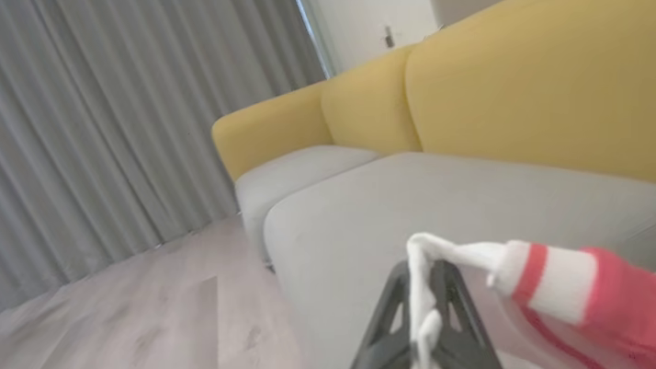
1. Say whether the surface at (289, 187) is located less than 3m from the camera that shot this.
Yes.
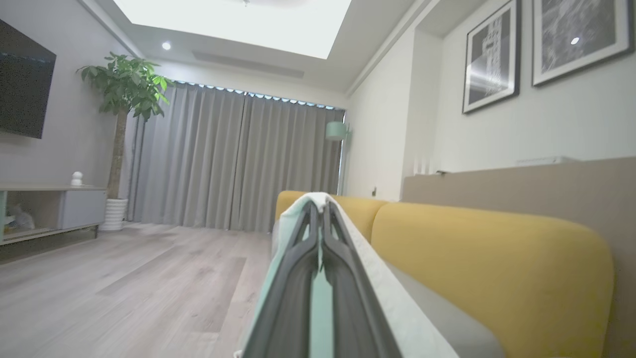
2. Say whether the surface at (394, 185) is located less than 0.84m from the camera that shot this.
No.
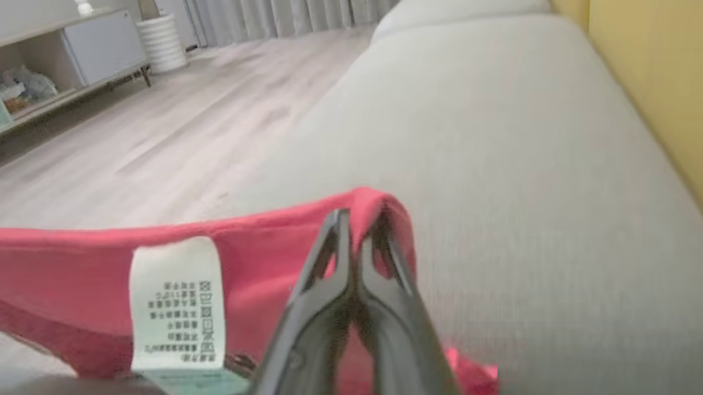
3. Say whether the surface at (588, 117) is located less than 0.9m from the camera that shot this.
Yes.
